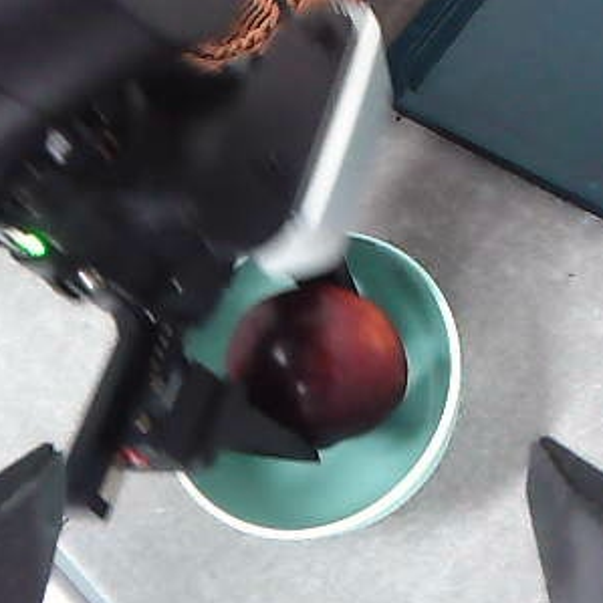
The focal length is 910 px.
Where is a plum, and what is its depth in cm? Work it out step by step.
Pixel: (323, 357)
Endpoints: (247, 315), (395, 404)
Span in pixels = sqrt((395 - 247)^2 + (404 - 315)^2) = 173 px
True span: about 6.2 cm
Depth = focal length * true span / span in pixels = 910 * 6.2 / 173 = 32.6 cm
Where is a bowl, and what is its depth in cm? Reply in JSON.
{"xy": [430, 388], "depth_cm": 33.8}
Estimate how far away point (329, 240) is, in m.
0.242
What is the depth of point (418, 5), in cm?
47.3
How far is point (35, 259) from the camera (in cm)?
24.5
